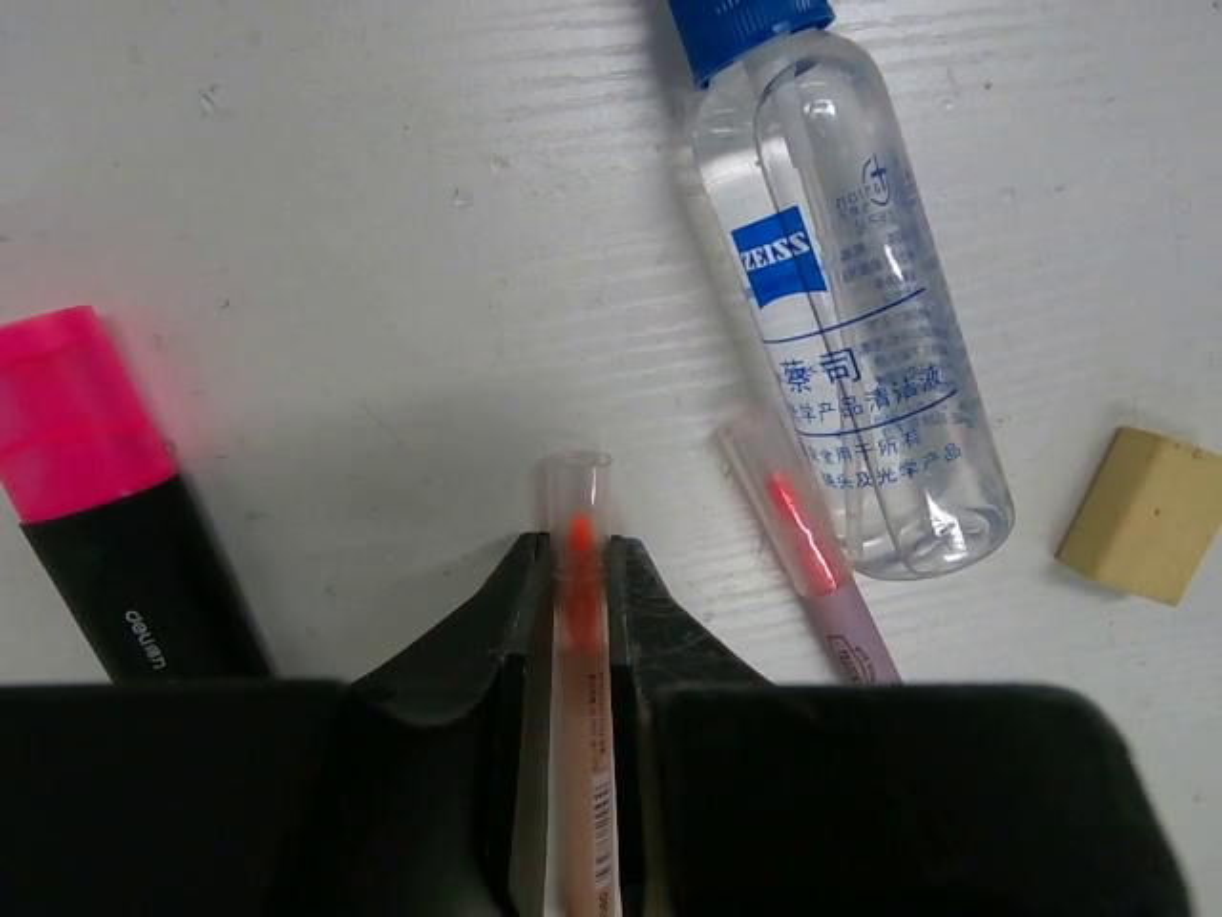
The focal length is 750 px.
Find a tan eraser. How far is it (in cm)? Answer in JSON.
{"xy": [1148, 520], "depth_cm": 14.9}
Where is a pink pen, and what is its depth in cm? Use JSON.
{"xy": [783, 491], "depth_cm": 15.1}
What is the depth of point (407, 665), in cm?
8.4
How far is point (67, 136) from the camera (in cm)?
12.6
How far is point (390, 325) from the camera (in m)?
0.14
